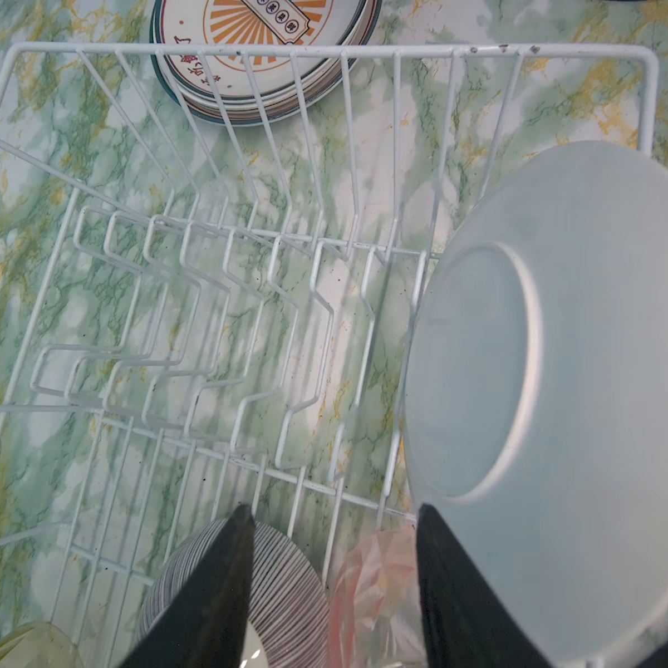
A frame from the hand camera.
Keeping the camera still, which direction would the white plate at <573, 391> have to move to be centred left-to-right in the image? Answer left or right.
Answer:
Left.
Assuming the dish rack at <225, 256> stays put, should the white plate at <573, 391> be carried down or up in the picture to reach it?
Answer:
Up.
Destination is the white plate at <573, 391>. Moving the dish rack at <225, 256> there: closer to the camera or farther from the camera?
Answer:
Closer.
